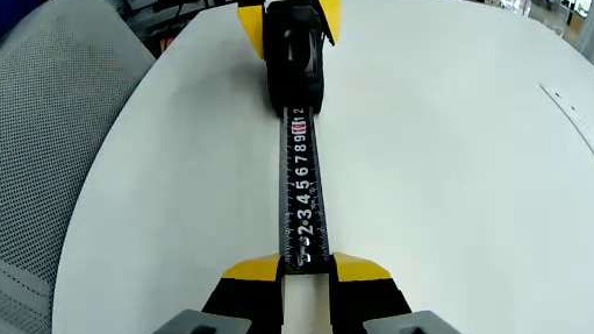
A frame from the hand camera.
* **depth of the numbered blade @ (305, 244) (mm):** 118
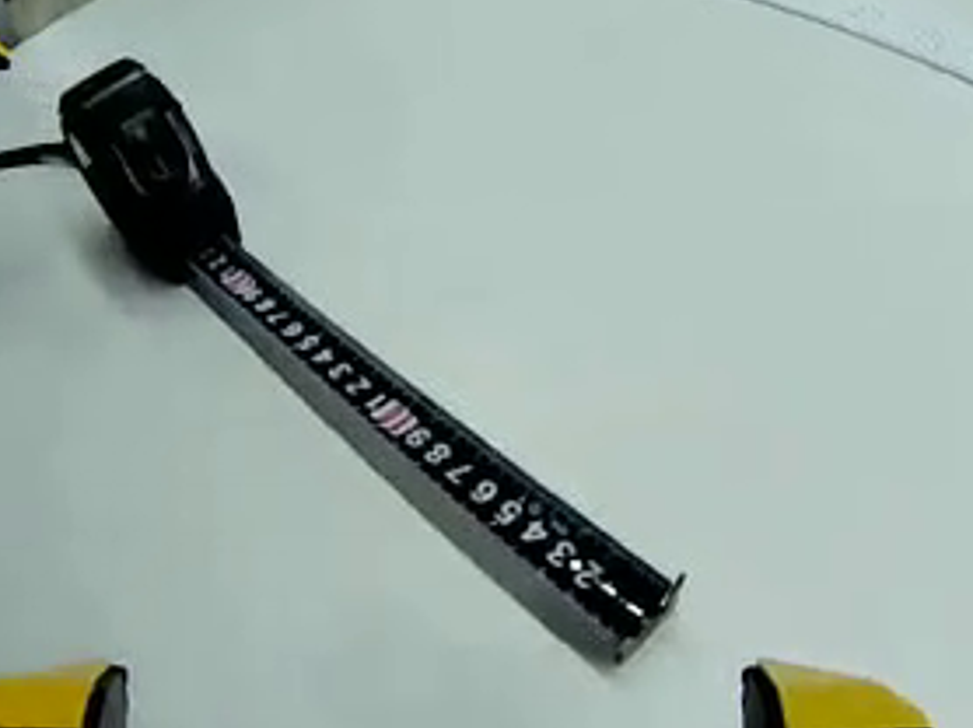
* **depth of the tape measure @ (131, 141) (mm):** 281
